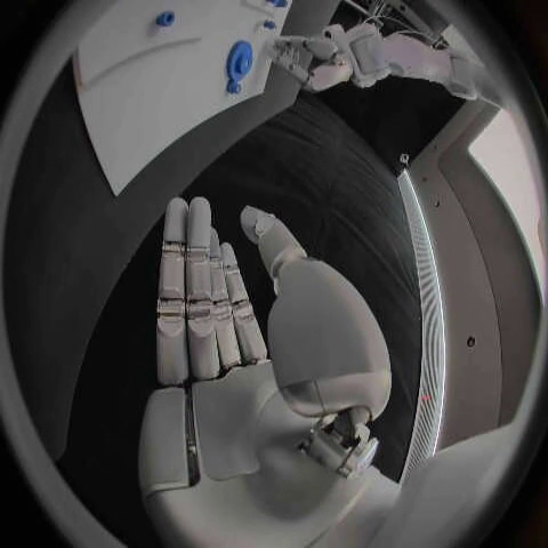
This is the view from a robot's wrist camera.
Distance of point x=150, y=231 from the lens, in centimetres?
21.6 centimetres or so.
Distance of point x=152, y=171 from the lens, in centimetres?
16.3 centimetres or so.
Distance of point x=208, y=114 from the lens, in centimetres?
19.6 centimetres or so.
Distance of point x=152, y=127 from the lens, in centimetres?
11.8 centimetres or so.
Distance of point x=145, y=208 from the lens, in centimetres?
18.6 centimetres or so.
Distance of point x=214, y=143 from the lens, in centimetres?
26.9 centimetres or so.
